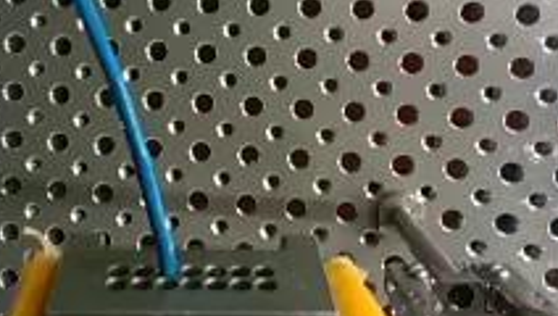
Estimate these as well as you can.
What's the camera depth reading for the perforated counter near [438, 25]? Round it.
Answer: around 31 centimetres
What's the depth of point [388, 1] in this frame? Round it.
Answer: around 31 centimetres
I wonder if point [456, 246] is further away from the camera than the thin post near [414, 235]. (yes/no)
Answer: yes
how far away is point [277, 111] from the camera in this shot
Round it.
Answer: around 32 centimetres
